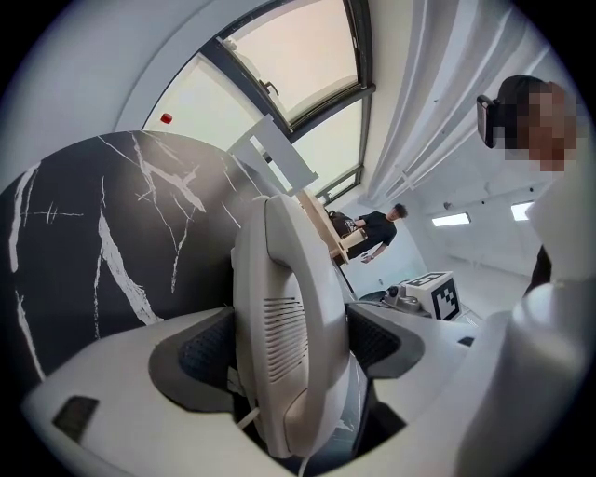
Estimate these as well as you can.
Which has the larger depth value, the handset seen at [284, 307] or the surface at [345, 146]? The surface at [345, 146]
quick q: the surface at [346, 208] under 7800 millimetres from the cam? Yes
Measure the straight-line distance from the surface at [266, 299] to the handset seen at [284, 307]. Report lengths in millimeters. About 15 millimetres
